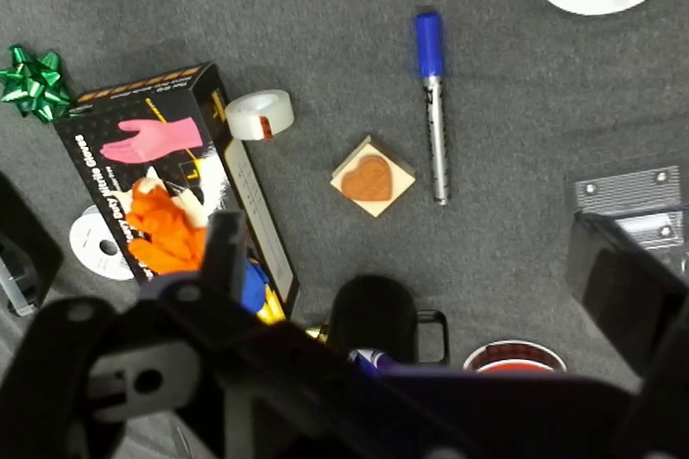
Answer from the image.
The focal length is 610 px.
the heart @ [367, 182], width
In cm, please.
4.1 cm.
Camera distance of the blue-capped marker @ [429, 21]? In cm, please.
43.9 cm.
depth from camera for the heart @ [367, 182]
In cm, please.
51.7 cm.
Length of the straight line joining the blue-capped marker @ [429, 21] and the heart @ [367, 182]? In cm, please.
14.6 cm.
